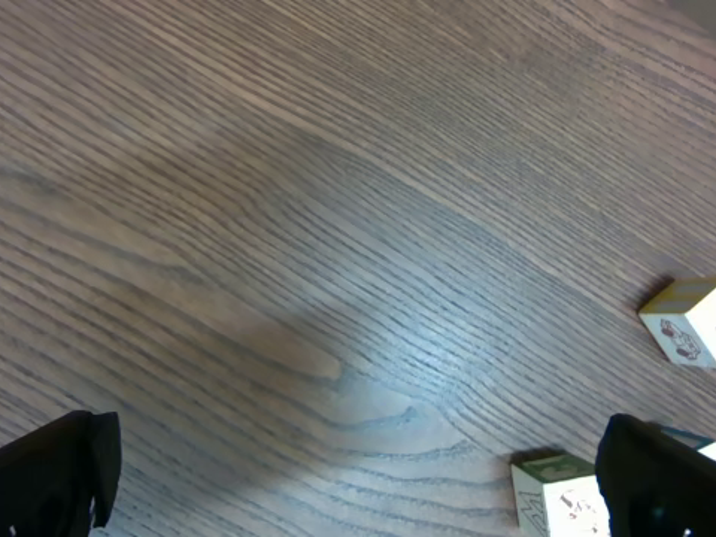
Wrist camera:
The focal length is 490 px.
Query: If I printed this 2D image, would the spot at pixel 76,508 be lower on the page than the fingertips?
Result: yes
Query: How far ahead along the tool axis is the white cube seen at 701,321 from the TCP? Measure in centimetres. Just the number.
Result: 11.0
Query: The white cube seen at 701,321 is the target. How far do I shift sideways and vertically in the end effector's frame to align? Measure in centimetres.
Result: 15.9 right; 4.1 down
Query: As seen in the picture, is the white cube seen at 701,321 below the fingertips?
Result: no
